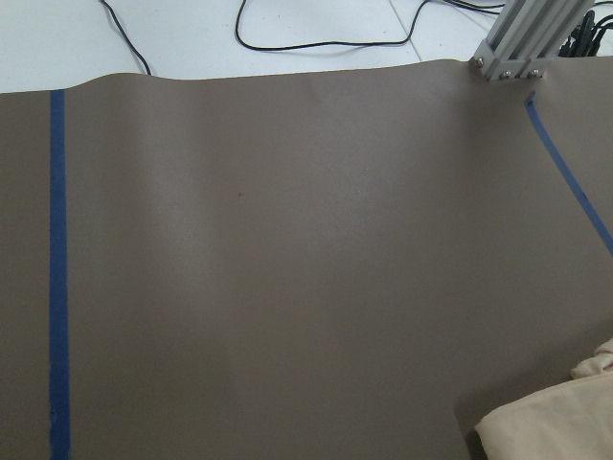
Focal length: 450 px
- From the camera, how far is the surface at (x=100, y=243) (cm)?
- 28.6 cm.
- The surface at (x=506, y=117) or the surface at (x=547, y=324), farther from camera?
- The surface at (x=506, y=117).
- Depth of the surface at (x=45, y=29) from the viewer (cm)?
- 51.4 cm.
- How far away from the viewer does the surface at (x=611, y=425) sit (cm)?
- 26.6 cm.
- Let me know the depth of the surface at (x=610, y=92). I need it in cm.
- 44.5 cm.
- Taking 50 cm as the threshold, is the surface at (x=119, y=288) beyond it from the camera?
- No.
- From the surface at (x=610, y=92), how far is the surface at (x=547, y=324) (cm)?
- 28.3 cm.
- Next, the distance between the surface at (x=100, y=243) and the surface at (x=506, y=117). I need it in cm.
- 35.2 cm.
